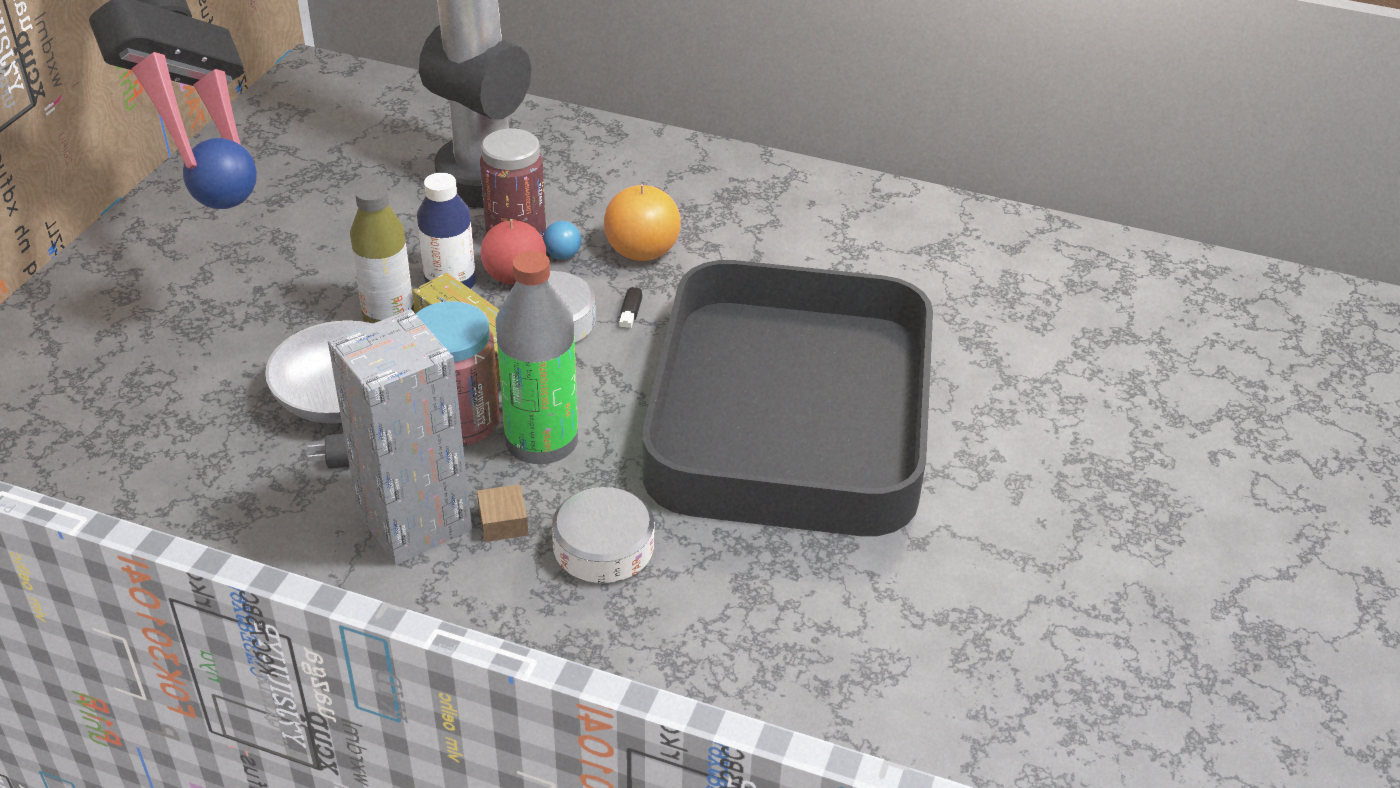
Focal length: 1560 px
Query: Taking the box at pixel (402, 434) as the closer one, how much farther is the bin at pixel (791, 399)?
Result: 0.24 m.
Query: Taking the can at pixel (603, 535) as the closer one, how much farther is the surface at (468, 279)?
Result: 0.29 m.
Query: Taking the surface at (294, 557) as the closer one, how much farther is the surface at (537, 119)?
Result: 0.52 m.
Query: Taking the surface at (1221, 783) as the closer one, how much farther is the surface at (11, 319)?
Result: 0.37 m.
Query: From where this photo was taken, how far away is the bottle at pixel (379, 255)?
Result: 1.47 m.
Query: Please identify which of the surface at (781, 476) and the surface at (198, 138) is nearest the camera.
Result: The surface at (781, 476).
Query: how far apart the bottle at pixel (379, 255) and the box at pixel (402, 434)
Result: 0.30 m.
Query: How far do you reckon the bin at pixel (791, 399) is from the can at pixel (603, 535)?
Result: 0.27 m.
